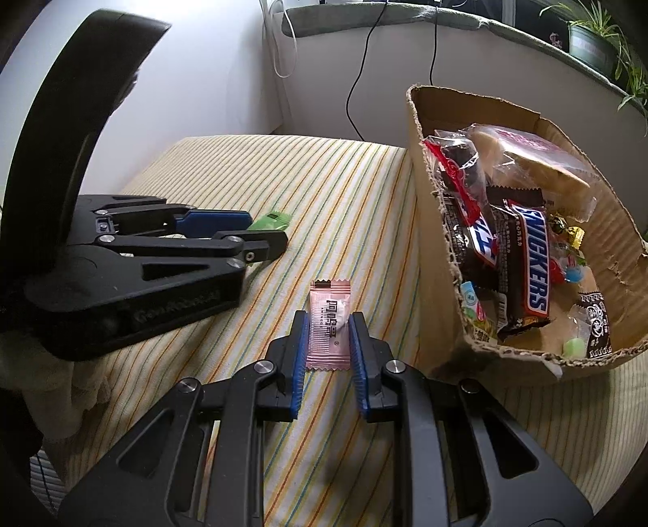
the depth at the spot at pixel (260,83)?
468mm

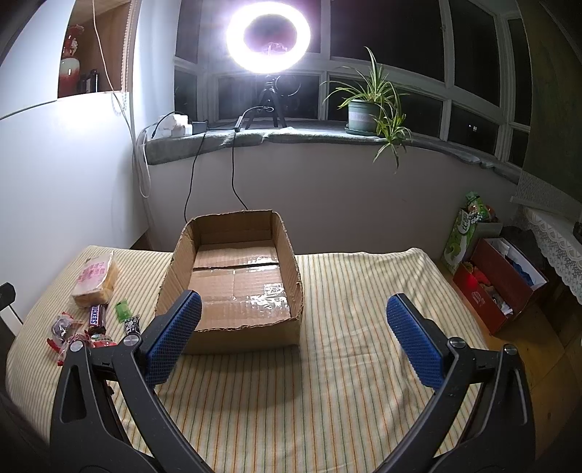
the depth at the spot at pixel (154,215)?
703mm

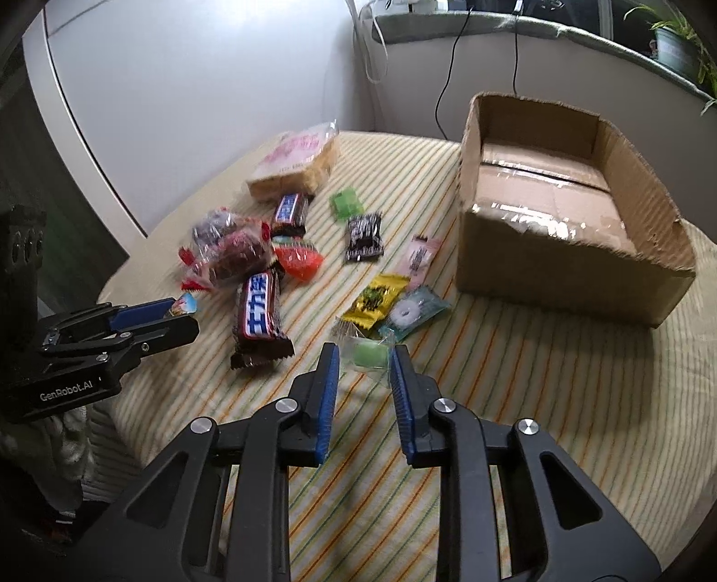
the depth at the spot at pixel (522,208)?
199mm

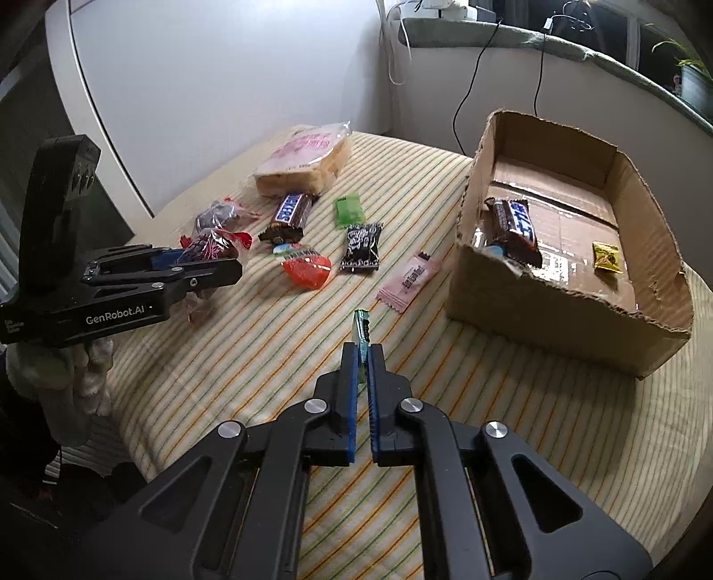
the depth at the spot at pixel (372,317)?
173mm

